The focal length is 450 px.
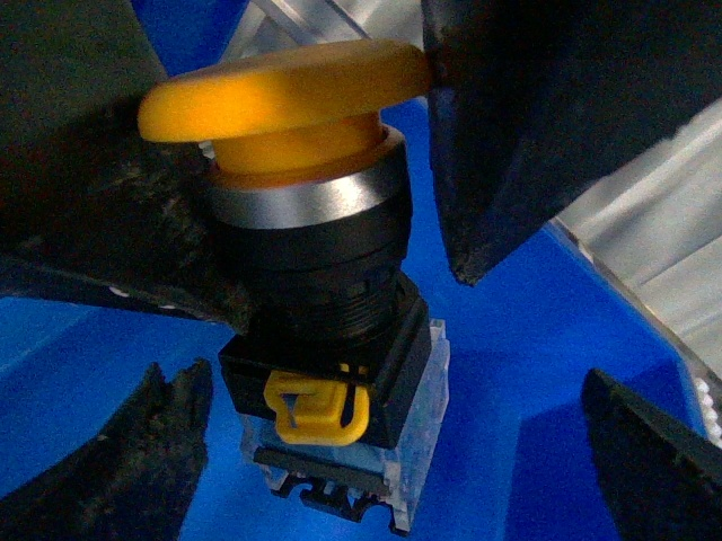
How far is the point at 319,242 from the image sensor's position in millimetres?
76

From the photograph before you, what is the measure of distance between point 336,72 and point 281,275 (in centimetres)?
3.6

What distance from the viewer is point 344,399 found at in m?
0.09

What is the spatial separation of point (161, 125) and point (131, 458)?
53mm

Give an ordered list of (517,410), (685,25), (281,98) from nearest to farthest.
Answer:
(685,25)
(281,98)
(517,410)

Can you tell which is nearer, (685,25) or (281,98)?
(685,25)

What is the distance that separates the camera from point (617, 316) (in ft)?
1.21

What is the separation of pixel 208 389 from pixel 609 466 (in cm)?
8.1

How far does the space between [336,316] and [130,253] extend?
0.04 metres

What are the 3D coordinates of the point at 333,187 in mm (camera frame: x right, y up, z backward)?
(-5, 14, -72)

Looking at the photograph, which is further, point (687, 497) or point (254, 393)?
point (254, 393)

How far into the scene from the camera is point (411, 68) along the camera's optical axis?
67 millimetres

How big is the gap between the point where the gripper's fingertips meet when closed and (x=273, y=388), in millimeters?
27

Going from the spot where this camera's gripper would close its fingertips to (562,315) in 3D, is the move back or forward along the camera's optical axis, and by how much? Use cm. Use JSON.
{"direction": "forward", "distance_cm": 28.4}

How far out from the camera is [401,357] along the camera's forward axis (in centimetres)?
9.8

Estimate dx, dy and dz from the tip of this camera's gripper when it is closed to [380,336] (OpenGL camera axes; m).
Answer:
(-0.004, 0.009, 0.002)

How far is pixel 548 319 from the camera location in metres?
0.39

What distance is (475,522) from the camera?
14.35 inches

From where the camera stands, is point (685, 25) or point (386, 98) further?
point (386, 98)

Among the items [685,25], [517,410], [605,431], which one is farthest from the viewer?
[517,410]

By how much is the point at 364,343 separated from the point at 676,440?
5.9 cm

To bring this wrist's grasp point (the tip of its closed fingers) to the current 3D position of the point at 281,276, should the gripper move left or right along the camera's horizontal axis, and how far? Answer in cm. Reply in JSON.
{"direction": "left", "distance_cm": 2.2}

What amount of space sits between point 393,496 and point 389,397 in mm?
33

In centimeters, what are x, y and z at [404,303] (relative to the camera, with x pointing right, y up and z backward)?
(1.0, -0.6, -10.5)

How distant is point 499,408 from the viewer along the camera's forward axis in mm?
453

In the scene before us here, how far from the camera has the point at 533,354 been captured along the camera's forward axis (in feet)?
1.37

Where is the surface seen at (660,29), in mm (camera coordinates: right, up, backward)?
(23, 19, -34)
